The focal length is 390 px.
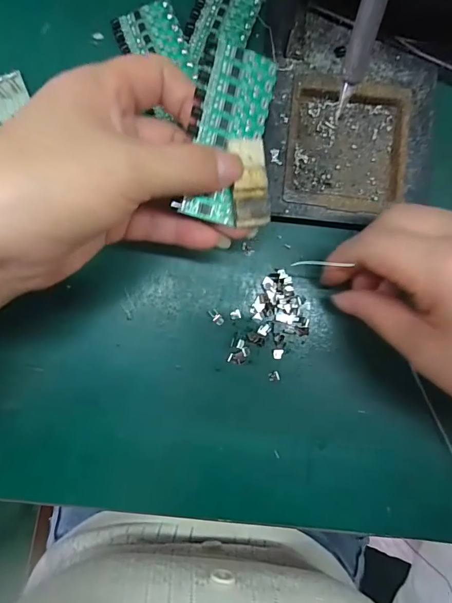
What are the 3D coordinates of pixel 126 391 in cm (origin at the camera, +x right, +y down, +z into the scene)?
(-5.7, 5.1, 22.3)

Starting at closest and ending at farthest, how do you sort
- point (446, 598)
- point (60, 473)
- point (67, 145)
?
point (67, 145) → point (60, 473) → point (446, 598)

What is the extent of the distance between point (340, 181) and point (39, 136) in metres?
0.166

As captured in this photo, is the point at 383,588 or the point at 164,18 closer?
the point at 164,18

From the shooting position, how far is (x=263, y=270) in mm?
231

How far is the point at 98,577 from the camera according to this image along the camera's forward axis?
221 millimetres

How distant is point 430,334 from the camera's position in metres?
0.169

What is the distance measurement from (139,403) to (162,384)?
17mm

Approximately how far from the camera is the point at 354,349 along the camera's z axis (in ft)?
0.755

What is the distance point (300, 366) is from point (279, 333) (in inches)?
0.93

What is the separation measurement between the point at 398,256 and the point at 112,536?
0.991ft

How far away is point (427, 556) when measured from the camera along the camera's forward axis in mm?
534

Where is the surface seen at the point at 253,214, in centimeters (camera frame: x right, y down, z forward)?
(1.3, -4.1, 18.5)

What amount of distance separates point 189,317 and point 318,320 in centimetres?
7.6

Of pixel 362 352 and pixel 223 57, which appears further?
pixel 362 352

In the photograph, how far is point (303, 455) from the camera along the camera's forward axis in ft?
0.738

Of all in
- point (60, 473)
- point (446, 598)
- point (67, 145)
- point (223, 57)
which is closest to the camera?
point (67, 145)

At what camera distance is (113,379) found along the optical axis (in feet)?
0.734

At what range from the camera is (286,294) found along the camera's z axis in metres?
0.228

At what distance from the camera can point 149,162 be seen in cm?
14.5

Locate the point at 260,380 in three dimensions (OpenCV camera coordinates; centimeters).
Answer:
(2.0, 4.6, 22.6)

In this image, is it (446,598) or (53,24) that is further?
(446,598)

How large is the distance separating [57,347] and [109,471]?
0.246 feet
